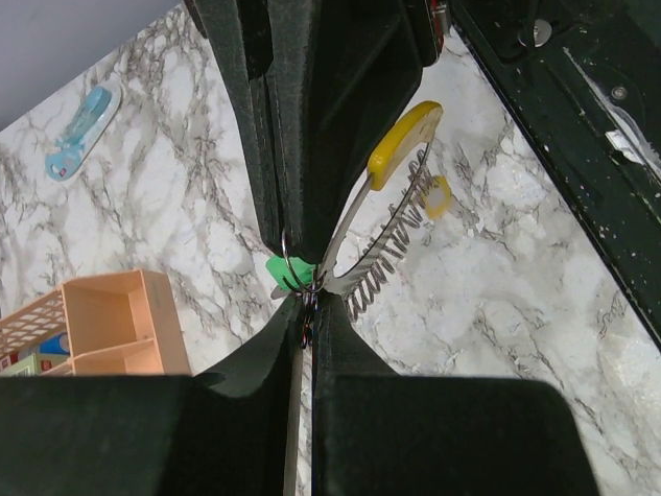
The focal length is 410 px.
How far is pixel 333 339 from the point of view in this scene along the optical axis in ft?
0.320

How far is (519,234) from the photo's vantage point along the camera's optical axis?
0.366m

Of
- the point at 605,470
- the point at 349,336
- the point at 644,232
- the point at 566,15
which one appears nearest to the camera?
the point at 349,336

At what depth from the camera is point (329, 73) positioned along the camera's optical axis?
0.118 metres

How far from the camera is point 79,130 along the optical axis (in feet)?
1.941

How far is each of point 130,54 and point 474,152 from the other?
1.715 feet

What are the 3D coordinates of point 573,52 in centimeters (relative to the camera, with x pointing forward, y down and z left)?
(38.3, -18.4, -23.0)

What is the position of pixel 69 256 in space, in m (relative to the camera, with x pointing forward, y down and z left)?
(0.557, 0.011, 0.357)

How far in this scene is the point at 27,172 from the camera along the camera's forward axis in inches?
24.76

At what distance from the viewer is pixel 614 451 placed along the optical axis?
1.010 feet

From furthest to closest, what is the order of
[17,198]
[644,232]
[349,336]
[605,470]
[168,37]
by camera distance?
[17,198] → [168,37] → [644,232] → [605,470] → [349,336]

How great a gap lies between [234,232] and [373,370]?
0.412 metres

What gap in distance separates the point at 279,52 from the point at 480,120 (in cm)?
34.8

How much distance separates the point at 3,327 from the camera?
1.507ft

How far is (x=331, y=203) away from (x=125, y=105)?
1.896 feet

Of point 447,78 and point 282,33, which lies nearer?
point 282,33

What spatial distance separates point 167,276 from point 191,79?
267mm

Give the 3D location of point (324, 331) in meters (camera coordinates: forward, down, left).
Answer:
(0.104, 0.021, 0.002)

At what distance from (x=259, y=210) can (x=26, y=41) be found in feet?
2.358

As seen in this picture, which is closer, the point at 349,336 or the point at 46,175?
the point at 349,336

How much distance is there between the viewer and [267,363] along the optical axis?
83 millimetres

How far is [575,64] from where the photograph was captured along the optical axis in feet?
1.246

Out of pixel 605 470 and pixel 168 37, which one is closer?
pixel 605 470
